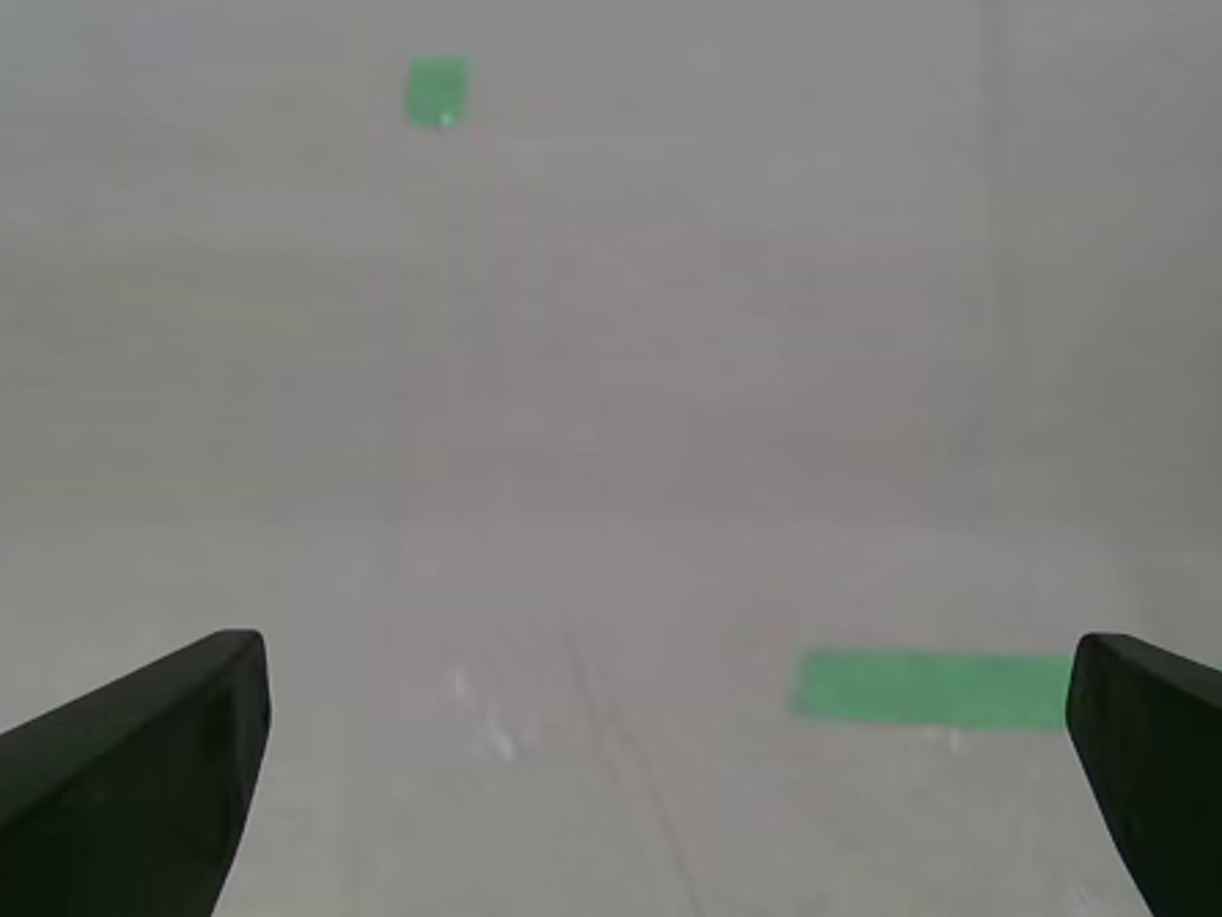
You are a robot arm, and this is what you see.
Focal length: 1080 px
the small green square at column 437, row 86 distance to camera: 34.3 cm
